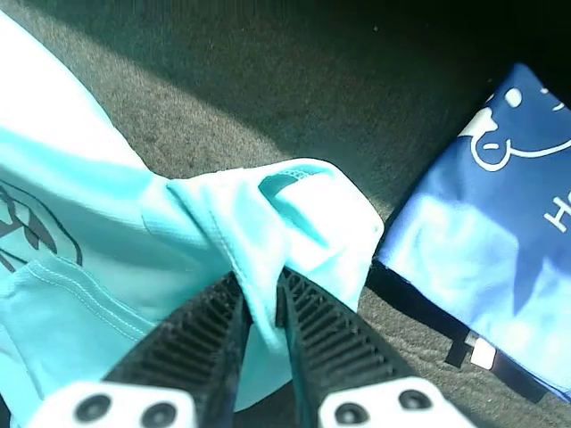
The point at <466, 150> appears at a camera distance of 0.260 meters.
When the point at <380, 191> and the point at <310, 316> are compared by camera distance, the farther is the point at <380, 191>.
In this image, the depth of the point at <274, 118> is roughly 0.262 meters.
